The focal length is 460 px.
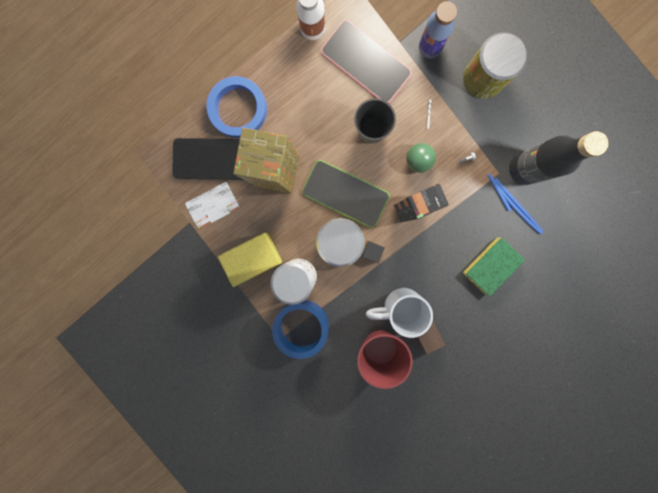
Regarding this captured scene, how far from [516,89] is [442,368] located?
0.52 m

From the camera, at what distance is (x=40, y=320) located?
152.8 cm

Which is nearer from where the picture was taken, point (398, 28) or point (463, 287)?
point (463, 287)

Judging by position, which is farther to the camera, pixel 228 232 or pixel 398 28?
pixel 398 28

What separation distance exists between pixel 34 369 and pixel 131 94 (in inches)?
37.82

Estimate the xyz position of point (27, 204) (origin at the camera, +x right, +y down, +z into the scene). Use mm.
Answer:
(-989, -139, 1518)

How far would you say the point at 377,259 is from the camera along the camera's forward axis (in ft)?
2.66

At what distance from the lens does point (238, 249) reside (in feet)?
2.66

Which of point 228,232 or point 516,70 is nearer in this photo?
point 516,70

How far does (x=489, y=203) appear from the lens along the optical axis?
83.4 cm

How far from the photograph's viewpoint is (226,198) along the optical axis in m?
0.85

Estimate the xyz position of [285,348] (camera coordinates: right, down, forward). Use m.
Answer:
(-0.075, 0.178, 0.804)

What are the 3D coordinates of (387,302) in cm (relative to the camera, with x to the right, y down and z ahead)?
(10.3, 9.9, 81.2)

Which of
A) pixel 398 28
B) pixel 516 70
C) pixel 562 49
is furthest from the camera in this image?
pixel 398 28

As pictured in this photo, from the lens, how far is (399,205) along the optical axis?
2.502 feet

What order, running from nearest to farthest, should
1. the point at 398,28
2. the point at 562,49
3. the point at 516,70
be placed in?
the point at 516,70 < the point at 562,49 < the point at 398,28

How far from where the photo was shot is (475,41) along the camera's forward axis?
2.713ft

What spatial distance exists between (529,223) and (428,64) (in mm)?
337

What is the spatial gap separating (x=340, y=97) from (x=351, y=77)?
40mm

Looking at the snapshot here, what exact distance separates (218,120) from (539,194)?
588 mm

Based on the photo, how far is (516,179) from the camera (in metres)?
0.82

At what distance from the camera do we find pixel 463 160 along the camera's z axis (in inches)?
32.42

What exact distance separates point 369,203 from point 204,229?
0.31 meters
